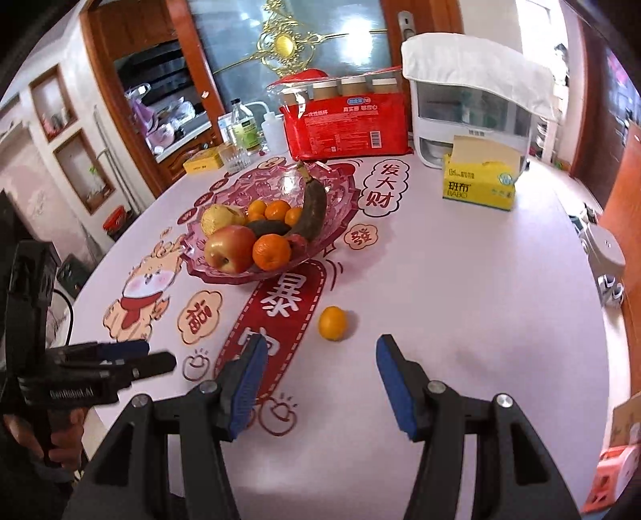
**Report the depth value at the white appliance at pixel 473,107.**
Close to 12.1 in.

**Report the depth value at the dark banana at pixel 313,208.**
Close to 13.2 in.

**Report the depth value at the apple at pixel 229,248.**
Close to 10.6 in.

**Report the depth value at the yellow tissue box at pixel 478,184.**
Close to 12.8 in.

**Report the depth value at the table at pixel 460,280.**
Close to 10.9 in.

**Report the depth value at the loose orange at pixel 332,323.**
Close to 9.8 in.

